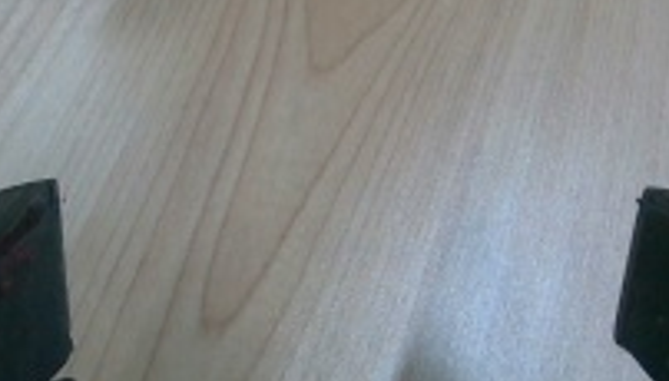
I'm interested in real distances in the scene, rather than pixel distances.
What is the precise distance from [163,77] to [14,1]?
1.43 inches

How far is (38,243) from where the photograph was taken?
8.4cm

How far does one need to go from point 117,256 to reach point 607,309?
0.301ft

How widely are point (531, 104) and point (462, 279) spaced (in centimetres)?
4.5

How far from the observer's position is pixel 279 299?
0.419ft

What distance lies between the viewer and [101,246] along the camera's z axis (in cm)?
12.6

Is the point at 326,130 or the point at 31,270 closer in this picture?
the point at 31,270

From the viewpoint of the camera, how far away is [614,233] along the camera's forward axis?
0.483 ft

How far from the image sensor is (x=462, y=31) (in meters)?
0.164

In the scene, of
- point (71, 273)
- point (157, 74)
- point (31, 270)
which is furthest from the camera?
point (157, 74)

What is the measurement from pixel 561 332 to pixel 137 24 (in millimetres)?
104

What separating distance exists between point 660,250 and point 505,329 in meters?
0.046

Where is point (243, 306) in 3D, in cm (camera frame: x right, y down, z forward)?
(-1.6, 2.1, 12.6)

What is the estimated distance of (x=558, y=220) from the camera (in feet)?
0.480

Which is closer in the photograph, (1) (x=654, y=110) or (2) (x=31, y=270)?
(2) (x=31, y=270)

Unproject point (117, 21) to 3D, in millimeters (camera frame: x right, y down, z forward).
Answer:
(-46, -35, 148)

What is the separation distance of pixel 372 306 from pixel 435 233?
0.020 meters

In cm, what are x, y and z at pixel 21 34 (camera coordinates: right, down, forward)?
(-6.4, -3.2, 14.3)

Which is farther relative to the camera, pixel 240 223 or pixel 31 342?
pixel 240 223

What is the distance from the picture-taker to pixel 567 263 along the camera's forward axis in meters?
0.142

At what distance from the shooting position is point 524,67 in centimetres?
16.2

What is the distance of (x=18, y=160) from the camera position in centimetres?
13.0

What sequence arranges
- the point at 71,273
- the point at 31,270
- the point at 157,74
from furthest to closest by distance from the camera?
the point at 157,74, the point at 71,273, the point at 31,270
